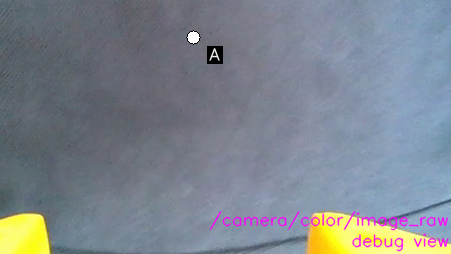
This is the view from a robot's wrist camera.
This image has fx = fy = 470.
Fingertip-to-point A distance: 0.048 m.
